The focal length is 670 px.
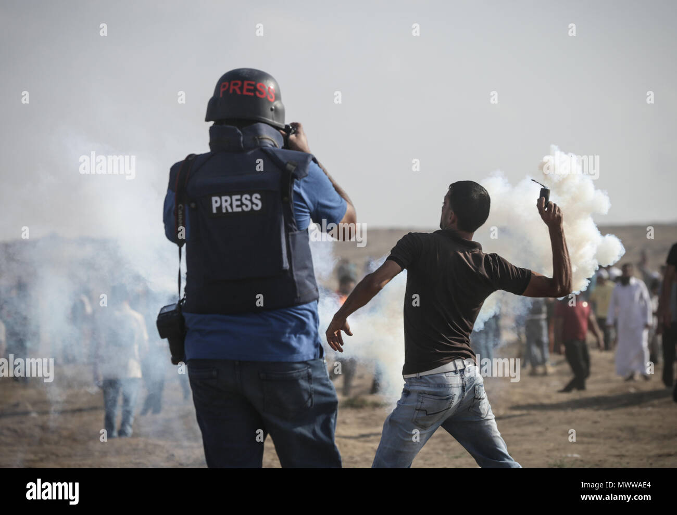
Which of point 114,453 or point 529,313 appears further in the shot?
point 529,313

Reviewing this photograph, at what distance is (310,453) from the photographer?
266 cm

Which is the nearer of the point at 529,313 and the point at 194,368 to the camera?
the point at 194,368

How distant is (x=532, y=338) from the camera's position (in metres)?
12.9

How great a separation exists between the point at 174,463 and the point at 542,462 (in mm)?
3631

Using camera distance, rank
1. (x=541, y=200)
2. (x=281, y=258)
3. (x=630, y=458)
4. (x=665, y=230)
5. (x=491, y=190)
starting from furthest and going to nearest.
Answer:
(x=665, y=230), (x=630, y=458), (x=491, y=190), (x=541, y=200), (x=281, y=258)

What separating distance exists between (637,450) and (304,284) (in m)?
5.79

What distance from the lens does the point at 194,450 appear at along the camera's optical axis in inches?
282

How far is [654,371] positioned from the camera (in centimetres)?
1249

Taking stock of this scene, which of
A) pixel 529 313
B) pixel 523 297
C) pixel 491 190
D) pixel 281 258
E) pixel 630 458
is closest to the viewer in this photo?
pixel 281 258

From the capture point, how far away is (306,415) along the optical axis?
2.64 m

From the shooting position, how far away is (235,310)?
2.67m

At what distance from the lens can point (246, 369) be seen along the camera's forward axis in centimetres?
262

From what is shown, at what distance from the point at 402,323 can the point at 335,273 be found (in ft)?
59.4

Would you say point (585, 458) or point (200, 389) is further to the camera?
point (585, 458)

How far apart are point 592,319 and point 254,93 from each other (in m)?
9.14

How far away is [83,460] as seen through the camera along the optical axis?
684 centimetres

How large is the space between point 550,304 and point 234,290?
41.3ft

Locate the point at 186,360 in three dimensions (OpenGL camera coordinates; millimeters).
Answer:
(-629, -426, -2785)

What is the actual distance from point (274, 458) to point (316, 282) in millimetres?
4497

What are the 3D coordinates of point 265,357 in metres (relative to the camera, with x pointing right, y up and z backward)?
(-0.28, -0.39, -2.61)

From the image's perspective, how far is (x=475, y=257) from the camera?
3320 millimetres

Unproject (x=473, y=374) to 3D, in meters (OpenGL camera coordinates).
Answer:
(0.66, -0.57, -3.27)
